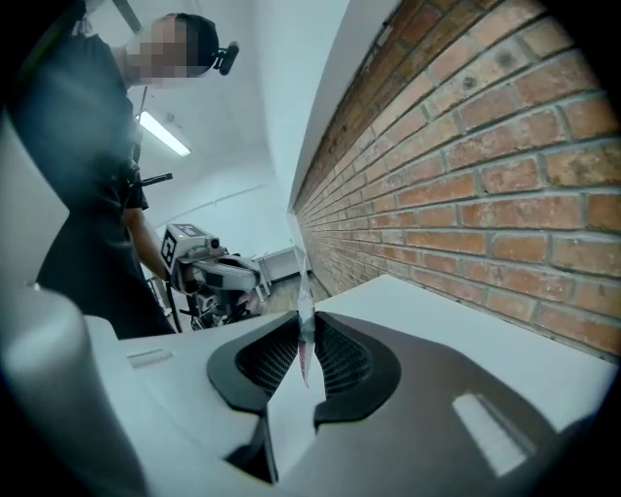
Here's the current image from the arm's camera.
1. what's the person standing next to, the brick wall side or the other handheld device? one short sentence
The person is next to the other handheld device, with a hand down by it.
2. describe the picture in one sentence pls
A fisheye wrist view shows dark ribbed gripper fingers around a thin, pale item, with a brick wall on the right and a person in dark clothes on the left.
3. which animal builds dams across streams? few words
The beaver
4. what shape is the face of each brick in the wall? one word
Rectangular
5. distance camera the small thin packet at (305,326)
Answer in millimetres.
Around 97 millimetres.
